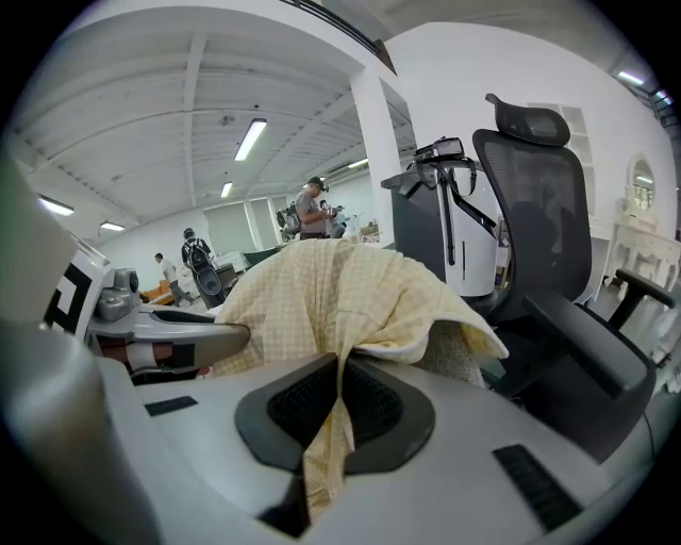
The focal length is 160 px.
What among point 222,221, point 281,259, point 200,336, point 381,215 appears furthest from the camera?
point 222,221

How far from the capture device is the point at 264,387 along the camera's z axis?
60 millimetres

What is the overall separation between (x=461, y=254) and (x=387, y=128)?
133.5 cm

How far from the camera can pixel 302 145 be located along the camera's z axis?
2710 millimetres

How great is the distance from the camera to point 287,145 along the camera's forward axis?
2.636 m

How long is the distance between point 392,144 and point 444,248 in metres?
1.135

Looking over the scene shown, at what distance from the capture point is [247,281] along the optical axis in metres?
0.151

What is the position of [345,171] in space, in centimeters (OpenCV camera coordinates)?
(9.8, -332.8, 472.3)

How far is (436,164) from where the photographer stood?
2.333 feet

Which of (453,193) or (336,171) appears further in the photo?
(336,171)

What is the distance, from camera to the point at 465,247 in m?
0.773

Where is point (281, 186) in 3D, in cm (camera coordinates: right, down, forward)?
(-202.2, -289.9, 477.6)

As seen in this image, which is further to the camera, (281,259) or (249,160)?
(249,160)

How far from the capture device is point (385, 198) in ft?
4.467

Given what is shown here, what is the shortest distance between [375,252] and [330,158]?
495.0 centimetres

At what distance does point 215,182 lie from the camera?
3097 millimetres

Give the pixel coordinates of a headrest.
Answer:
[534,122]

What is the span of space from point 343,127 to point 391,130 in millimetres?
1924
